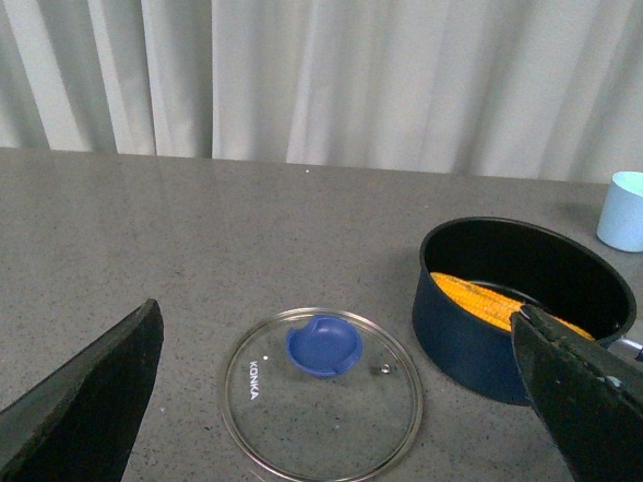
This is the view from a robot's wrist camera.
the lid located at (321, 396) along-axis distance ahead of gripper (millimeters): 159
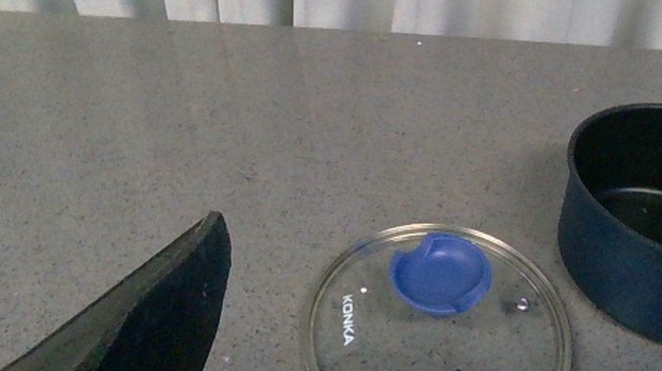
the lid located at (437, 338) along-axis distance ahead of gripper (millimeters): 160
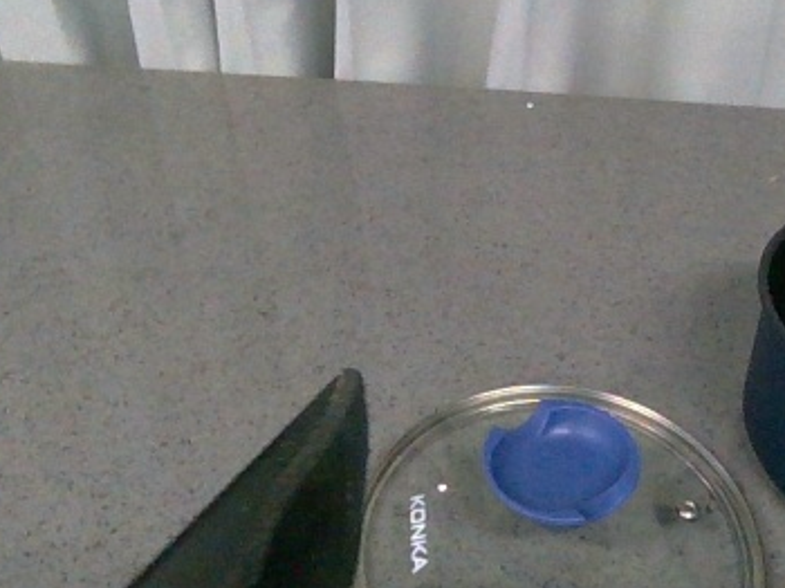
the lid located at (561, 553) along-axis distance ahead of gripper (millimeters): 167
